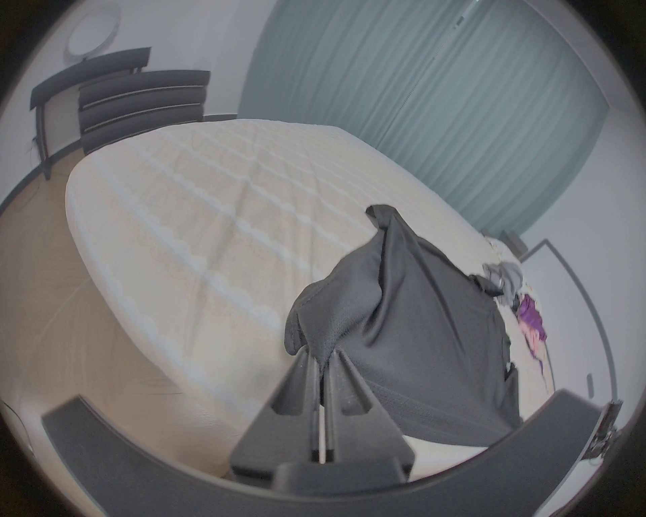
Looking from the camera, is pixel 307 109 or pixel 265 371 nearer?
pixel 265 371

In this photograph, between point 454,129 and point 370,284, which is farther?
point 454,129

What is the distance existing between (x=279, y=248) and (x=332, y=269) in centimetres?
7.1

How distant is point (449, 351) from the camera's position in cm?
20.5

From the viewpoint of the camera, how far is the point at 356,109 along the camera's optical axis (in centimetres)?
119.9

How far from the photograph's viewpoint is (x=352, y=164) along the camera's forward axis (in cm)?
54.4

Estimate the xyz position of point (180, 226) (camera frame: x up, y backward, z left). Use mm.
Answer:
(36, -161, 160)

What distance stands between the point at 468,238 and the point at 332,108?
150.2 centimetres

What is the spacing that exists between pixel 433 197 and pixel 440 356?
101.4 centimetres

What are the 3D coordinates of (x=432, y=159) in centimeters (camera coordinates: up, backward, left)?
(84.3, -120.7, -93.8)

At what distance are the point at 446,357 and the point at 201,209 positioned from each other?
1.258 feet

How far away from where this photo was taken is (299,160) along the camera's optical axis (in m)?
0.389

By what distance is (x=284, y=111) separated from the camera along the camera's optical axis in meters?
1.426

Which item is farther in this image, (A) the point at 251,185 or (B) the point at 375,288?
(A) the point at 251,185

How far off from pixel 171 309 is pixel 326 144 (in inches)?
27.72

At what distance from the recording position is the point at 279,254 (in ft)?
0.653

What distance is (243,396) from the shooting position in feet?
0.354

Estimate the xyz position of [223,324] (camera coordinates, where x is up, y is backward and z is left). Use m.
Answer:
(-0.057, -0.132, 0.085)

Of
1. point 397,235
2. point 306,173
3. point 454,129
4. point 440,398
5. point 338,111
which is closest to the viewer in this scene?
point 440,398

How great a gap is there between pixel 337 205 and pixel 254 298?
9.16 inches

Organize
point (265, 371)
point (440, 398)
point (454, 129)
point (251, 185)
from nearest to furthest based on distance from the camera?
point (265, 371)
point (440, 398)
point (251, 185)
point (454, 129)

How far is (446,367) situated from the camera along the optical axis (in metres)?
0.184

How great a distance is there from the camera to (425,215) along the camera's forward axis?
54.8 cm
